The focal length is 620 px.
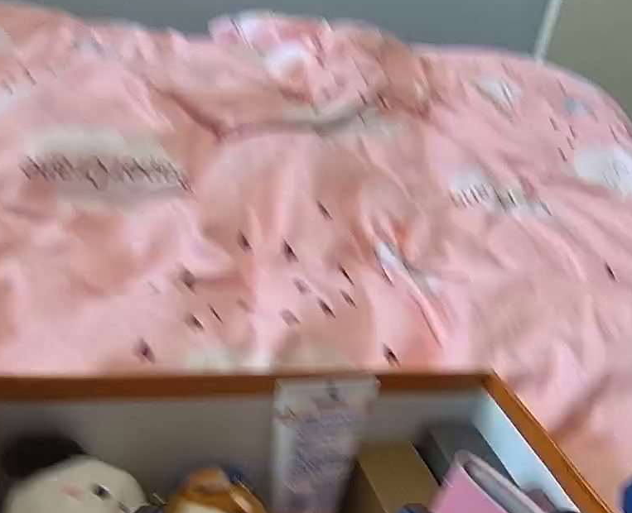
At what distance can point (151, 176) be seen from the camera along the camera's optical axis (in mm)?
604

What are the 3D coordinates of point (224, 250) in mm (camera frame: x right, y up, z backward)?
(-80, 6, -538)

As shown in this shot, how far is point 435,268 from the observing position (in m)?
0.569

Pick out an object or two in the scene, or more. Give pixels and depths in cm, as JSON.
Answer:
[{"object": "pink pouch", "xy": [478, 510], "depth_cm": 28.3}, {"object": "white plush", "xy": [68, 494], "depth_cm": 25.4}, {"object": "Vaseline tube", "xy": [312, 448], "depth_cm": 32.9}, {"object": "orange-rimmed box", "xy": [233, 384], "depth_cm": 31.2}]

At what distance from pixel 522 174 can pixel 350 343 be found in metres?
0.514

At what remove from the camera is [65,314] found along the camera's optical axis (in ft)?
1.431

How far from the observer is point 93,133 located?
0.600 metres

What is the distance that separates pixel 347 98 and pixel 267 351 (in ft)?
1.751

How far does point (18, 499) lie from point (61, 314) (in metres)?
0.205

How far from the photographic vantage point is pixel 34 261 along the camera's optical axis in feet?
1.610

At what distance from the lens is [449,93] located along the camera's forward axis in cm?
107.8

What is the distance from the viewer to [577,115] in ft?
3.832

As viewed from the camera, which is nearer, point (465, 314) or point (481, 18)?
point (465, 314)

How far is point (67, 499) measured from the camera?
25.2 cm

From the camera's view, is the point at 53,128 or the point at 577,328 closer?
the point at 577,328

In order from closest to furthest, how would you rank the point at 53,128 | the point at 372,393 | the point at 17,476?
the point at 17,476 < the point at 372,393 < the point at 53,128

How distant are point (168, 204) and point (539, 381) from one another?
364mm

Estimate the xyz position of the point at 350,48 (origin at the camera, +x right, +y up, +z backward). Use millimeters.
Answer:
(60, 353, -1000)
